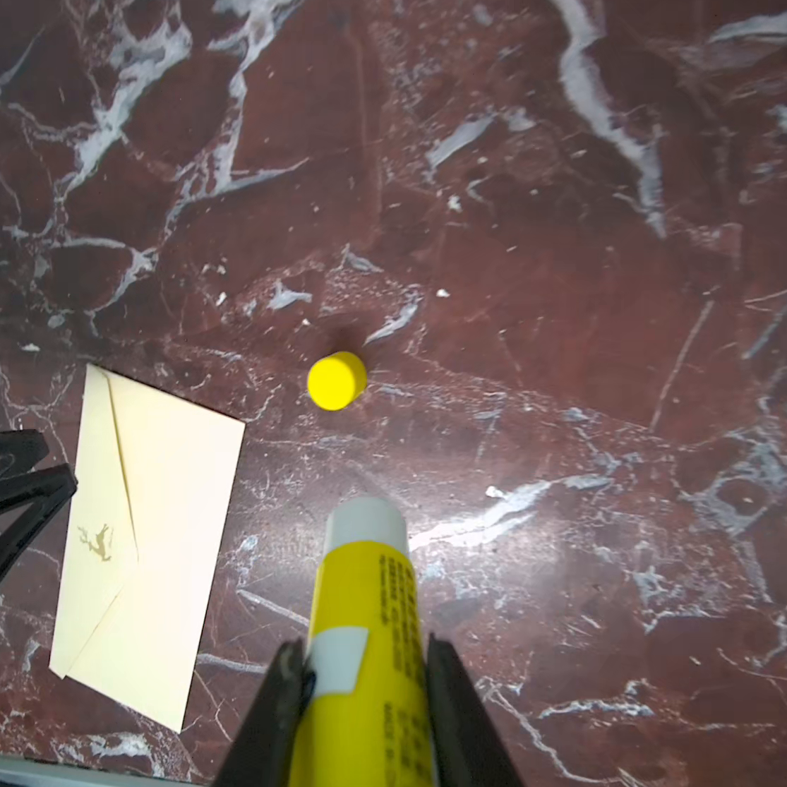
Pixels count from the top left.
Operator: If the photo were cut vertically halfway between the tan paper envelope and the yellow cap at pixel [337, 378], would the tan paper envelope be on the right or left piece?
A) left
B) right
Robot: A
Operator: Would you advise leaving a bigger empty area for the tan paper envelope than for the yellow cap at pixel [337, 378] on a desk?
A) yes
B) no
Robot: A
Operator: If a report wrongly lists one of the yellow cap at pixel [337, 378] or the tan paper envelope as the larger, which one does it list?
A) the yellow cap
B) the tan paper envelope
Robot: A
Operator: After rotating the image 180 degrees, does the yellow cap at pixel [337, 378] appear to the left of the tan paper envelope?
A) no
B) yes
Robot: B
